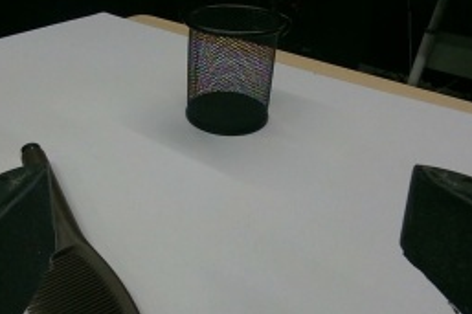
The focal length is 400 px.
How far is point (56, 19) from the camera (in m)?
1.502
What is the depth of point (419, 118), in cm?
40.7
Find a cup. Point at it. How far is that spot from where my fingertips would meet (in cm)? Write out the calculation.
Where the fingertips would meet: pixel (223, 178), depth ≈ 11.2 cm
Cup: pixel (237, 41), depth ≈ 32.2 cm
Ahead = object depth - fingertip depth = 32.2 - 11.2 = 21.0 cm
Right of the fingertips ≈ 2.8 cm
Down from the fingertips ≈ -9.8 cm
Straight-line distance = sqrt(ahead^2 + right^2 + down^2) = sqrt(21.0^2 + 2.8^2 + (-9.8)^2) = 23.3 cm
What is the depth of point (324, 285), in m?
0.237
